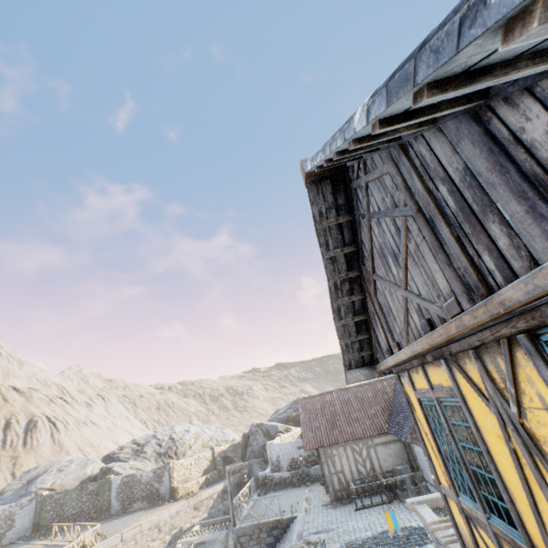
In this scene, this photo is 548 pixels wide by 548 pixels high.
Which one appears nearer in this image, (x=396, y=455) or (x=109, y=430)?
(x=396, y=455)

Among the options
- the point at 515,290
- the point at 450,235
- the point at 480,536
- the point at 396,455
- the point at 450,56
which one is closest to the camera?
the point at 450,56

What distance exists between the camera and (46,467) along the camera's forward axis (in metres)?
32.7

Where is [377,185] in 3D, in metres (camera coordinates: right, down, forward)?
(1.24, -1.06, 3.28)

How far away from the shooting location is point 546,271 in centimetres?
136

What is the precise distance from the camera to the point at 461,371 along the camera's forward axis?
2.93 meters

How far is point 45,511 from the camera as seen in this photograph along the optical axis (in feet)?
85.1

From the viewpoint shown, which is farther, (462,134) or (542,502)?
(542,502)

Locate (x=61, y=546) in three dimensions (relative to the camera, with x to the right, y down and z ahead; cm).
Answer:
(-1575, 2019, 2028)

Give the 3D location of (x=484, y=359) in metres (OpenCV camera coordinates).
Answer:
(1.94, 0.79, 2.53)

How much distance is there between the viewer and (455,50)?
769 mm

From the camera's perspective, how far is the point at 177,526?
22.9 metres

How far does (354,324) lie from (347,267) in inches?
50.1

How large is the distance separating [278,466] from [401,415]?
517 inches

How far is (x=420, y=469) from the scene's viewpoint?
49.8ft

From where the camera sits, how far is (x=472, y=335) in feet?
8.33

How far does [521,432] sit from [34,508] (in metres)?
40.3

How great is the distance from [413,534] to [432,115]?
15.9m

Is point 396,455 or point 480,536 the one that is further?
point 396,455

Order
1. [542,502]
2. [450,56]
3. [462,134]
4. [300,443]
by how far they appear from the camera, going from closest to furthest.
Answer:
[450,56] < [462,134] < [542,502] < [300,443]

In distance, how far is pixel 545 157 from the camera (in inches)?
50.2

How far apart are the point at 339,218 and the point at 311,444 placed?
18.0 meters

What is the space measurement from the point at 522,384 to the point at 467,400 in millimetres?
1023
